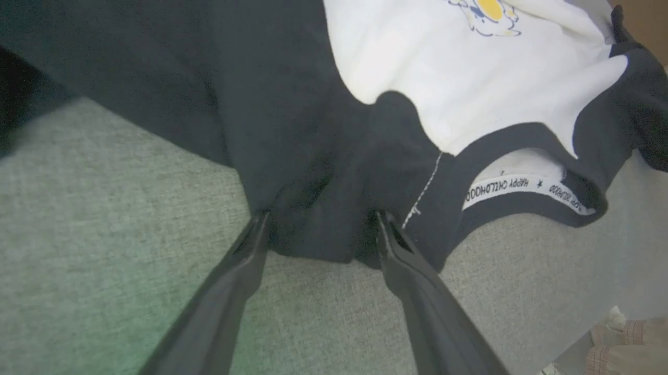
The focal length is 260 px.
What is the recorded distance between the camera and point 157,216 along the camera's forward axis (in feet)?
0.295

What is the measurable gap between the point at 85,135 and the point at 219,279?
7.3 cm

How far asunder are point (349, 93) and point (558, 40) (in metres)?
0.206

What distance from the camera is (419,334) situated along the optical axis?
64mm

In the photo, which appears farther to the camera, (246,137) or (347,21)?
(347,21)

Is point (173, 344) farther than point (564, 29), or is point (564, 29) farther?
point (564, 29)

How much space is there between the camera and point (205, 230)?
94 millimetres

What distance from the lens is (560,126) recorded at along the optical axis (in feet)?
0.573

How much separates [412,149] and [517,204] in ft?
0.270

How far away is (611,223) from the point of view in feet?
0.618

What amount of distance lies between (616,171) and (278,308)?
27.8cm

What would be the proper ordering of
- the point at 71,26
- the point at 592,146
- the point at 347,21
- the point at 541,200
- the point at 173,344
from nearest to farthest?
1. the point at 173,344
2. the point at 71,26
3. the point at 347,21
4. the point at 541,200
5. the point at 592,146

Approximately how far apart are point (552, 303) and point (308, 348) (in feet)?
0.516

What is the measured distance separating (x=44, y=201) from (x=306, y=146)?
0.090 metres

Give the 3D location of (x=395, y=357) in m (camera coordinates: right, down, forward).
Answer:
(0.029, 0.078, 0.113)

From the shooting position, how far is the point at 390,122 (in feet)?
0.401

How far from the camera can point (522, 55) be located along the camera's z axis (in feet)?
0.571

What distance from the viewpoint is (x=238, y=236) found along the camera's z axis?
88 millimetres

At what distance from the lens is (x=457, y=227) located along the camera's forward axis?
0.135m

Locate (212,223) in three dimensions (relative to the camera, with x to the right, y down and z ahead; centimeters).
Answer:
(-4.4, 1.6, 9.5)

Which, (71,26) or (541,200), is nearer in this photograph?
(71,26)

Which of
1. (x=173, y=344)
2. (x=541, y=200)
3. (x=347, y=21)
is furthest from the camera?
(x=541, y=200)

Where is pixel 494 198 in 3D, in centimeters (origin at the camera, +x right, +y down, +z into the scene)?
(9.2, 1.0, 14.4)
